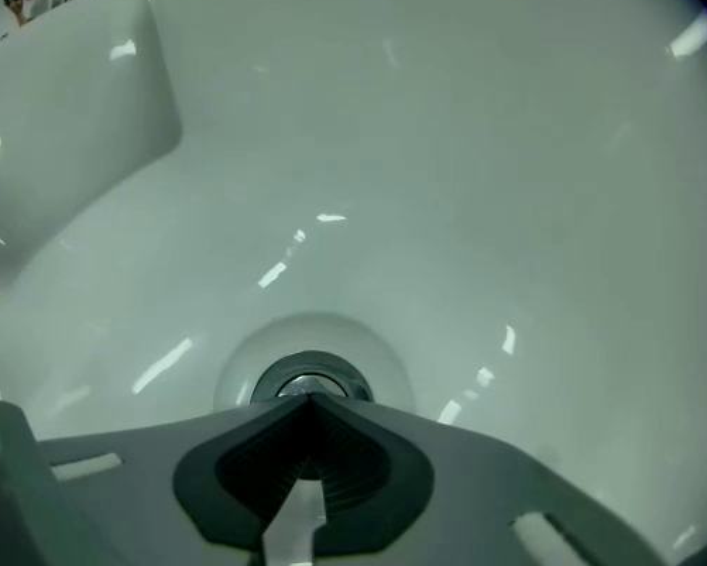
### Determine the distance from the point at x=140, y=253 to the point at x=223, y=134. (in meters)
Straight line: 0.256 m.

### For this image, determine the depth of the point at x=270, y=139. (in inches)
Depth: 11.9 in.

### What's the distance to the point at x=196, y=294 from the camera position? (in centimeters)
The camera is 28.9 cm from the point at x=196, y=294.

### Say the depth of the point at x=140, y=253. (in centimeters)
Its depth is about 25.6 cm.

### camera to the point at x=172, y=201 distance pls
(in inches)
Approximately 11.2 in.

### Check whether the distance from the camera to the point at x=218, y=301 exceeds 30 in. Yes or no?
no

